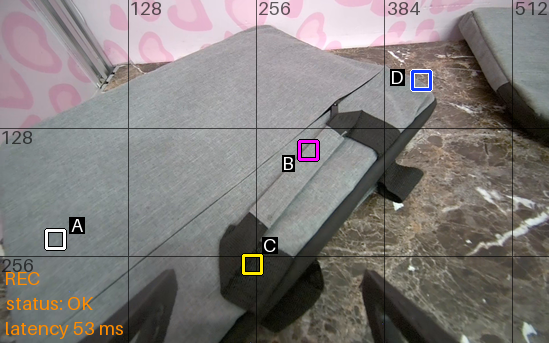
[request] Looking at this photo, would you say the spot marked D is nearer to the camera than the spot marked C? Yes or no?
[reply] No
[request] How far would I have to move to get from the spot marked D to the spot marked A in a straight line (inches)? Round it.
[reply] 17
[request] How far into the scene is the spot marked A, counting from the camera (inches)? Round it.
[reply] 5
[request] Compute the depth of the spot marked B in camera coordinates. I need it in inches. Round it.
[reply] 7
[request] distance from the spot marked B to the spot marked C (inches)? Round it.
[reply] 4
